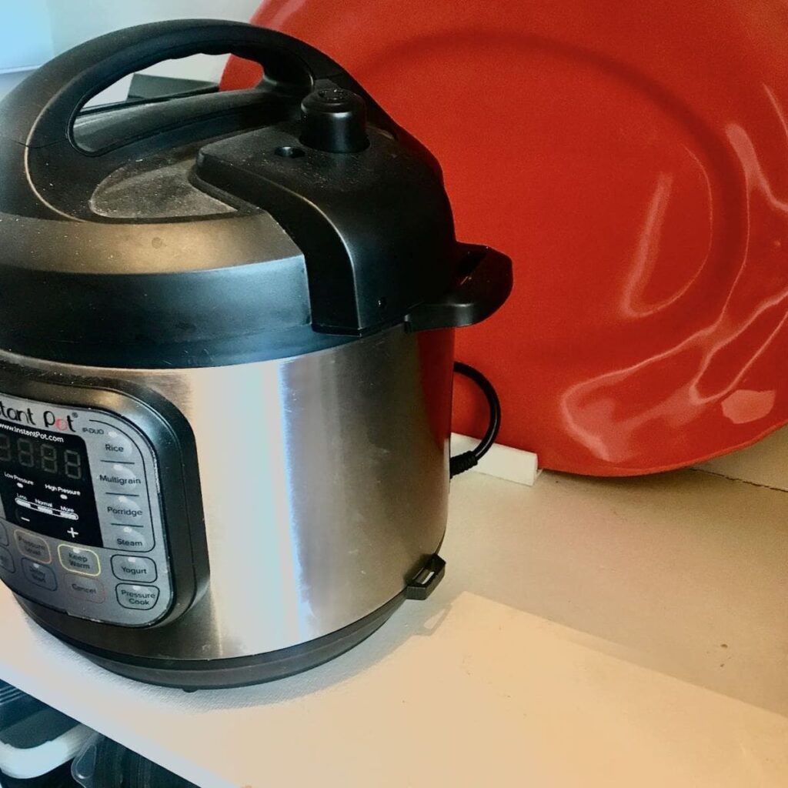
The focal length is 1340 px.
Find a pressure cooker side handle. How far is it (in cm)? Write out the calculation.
Pixel: (468, 292)
Endpoints: (409, 330), (509, 258)
Size in the image = √((509 - 409)² + (330 - 258)²) = 123 px
Physical size ≈ 6.3 cm
Depth = focal length · physical size / size in the image = 1340 · 6.3 / 123 = 68.6 cm
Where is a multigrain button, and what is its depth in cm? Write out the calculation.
Pixel: (119, 478)
Endpoints: (93, 474), (143, 482)
Size in the image = √((143 - 93)² + (482 - 474)²) = 51 px
Physical size ≈ 2.5 cm
Depth = focal length · physical size / size in the image = 1340 · 2.5 / 51 = 65.7 cm
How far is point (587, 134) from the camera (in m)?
0.91
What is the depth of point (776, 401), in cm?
88.4
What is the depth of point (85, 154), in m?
0.68
